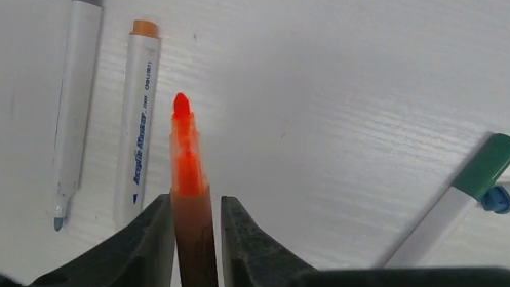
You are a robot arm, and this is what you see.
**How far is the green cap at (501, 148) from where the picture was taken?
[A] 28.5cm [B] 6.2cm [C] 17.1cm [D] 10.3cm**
[C]

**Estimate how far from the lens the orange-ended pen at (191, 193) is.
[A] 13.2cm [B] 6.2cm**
[A]

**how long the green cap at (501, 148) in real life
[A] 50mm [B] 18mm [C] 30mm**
[C]

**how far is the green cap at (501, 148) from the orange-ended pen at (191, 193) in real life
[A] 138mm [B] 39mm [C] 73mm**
[A]

